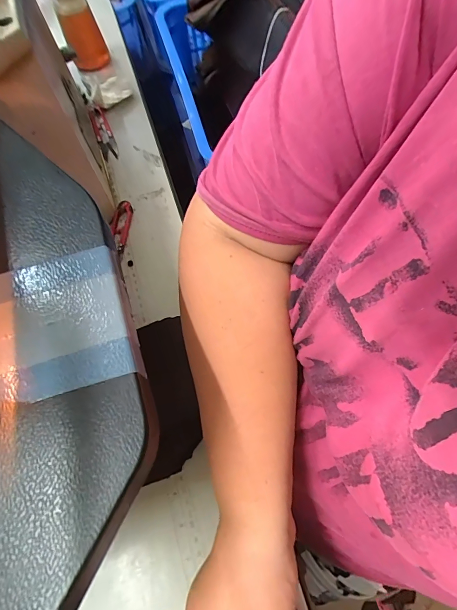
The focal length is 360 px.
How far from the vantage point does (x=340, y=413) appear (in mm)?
231

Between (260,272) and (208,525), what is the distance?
0.733 feet

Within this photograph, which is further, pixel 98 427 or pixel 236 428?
pixel 236 428

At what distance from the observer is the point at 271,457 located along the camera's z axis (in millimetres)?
234

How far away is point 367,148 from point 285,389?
0.154 meters

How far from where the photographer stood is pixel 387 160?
0.571ft

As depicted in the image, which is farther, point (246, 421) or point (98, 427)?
point (246, 421)

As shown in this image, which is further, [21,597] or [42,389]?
[42,389]

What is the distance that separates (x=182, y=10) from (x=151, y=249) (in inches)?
21.26

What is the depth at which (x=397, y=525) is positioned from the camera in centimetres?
18.7

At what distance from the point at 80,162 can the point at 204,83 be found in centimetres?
45.5

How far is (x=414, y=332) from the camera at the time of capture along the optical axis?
0.188 metres

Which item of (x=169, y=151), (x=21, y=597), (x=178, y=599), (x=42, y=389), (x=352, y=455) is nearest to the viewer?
(x=21, y=597)

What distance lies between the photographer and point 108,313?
189 millimetres

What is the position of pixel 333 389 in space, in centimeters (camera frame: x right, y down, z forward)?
(7.1, 5.7, 24.2)

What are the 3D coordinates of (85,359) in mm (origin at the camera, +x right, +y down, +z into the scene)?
(-72, 28, 181)

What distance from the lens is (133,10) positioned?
2.451ft

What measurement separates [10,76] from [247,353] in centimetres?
28.2

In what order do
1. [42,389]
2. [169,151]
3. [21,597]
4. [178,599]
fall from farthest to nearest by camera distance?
[169,151] > [178,599] > [42,389] > [21,597]

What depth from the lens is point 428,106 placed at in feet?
0.514

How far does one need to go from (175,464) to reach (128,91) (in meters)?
0.504

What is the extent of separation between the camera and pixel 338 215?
199 millimetres

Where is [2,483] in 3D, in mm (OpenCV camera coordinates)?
(-99, 78, 158)
